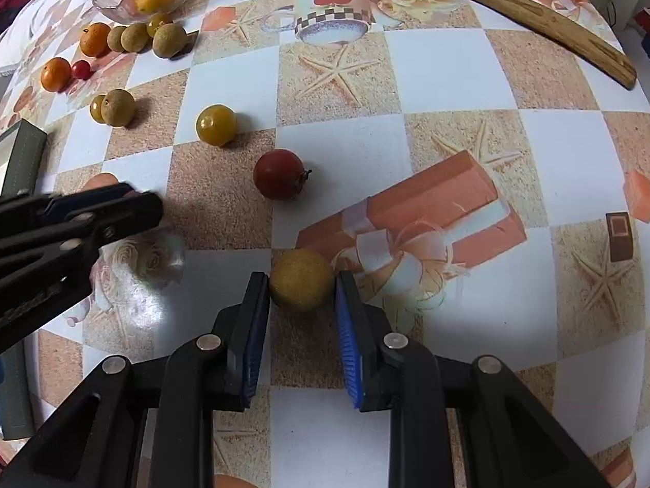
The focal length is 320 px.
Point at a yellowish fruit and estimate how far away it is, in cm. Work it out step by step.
Location: (303, 274)
Opposite edges: (270, 280), (333, 280)
Span in pixels = 333 - 270 = 63 px
Real span ≈ 2.3 cm
Distance = focal length × real span / span in pixels = 320 × 2.3 / 63 = 11.7 cm
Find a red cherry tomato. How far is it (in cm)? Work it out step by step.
Location: (280, 174)
Opposite edges: (263, 154), (296, 195)
Span in pixels = √((296 - 263)² + (195 - 154)²) = 53 px
Real span ≈ 2.3 cm
Distance = focal length × real span / span in pixels = 320 × 2.3 / 53 = 13.9 cm
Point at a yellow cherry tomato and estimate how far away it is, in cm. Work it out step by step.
Location: (217, 121)
Opposite edges: (216, 104), (216, 146)
Span in pixels = 146 - 104 = 42 px
Real span ≈ 2.2 cm
Distance = focal length × real span / span in pixels = 320 × 2.2 / 42 = 16.8 cm
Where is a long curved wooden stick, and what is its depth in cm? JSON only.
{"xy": [532, 14], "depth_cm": 13.7}
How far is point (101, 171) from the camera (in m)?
0.193
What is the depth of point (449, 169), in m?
0.135
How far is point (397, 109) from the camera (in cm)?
15.1
